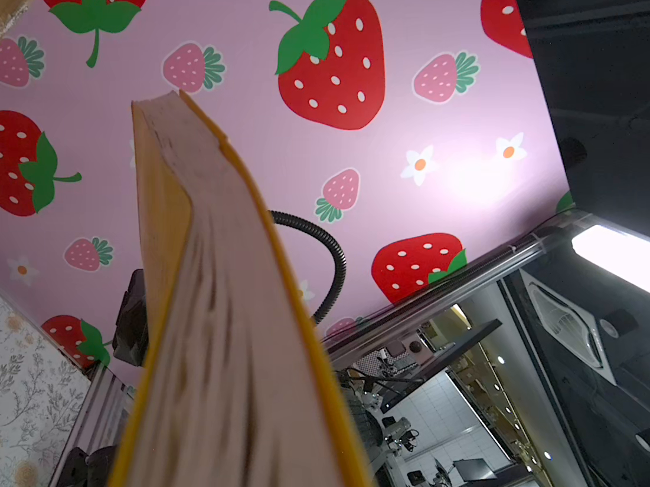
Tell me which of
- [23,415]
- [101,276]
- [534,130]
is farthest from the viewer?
[534,130]

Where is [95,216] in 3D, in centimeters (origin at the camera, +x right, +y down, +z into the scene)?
(-42.0, -4.9, 65.6)

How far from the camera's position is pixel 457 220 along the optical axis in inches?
32.63

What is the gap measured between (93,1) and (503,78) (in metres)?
0.641

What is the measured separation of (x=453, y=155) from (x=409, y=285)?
0.241m

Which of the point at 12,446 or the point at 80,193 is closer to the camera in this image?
the point at 12,446

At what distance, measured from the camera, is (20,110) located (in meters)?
0.569

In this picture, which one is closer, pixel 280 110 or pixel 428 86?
pixel 280 110

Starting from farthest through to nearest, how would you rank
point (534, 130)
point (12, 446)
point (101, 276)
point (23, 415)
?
1. point (534, 130)
2. point (101, 276)
3. point (23, 415)
4. point (12, 446)

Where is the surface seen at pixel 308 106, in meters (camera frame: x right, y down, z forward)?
(-0.036, -0.205, 0.681)

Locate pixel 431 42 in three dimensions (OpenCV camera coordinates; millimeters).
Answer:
(145, -280, 693)

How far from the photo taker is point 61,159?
0.610 meters

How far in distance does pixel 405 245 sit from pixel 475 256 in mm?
143

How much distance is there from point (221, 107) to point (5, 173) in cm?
39.6

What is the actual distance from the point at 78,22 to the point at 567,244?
2.887 feet

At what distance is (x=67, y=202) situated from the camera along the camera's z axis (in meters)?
0.635

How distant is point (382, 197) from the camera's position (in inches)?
30.40

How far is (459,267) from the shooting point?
2.867 feet

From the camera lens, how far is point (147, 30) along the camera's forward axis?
0.585m

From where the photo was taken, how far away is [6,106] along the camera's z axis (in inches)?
22.12

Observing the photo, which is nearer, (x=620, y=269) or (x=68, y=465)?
(x=68, y=465)

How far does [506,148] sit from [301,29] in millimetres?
396

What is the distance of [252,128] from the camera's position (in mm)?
671
